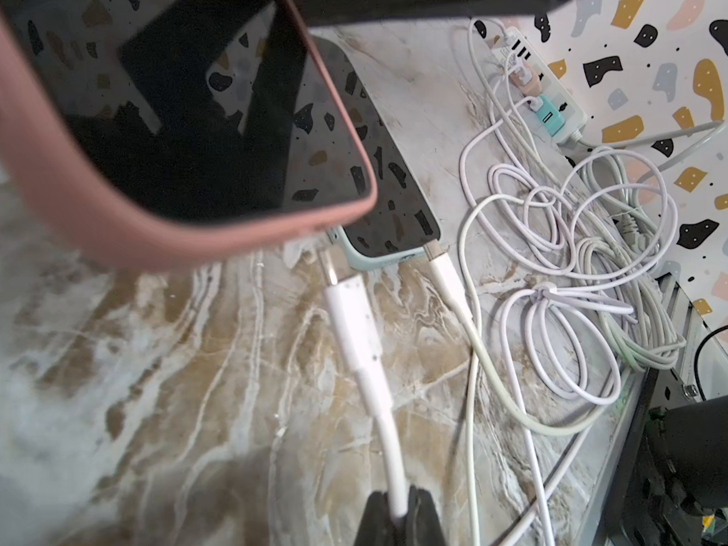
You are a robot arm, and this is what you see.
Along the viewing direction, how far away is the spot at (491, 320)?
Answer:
220 mm
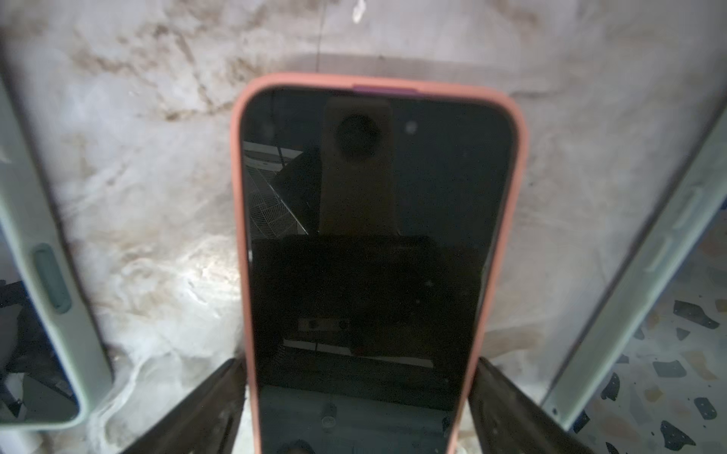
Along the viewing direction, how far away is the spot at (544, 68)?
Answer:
68 mm
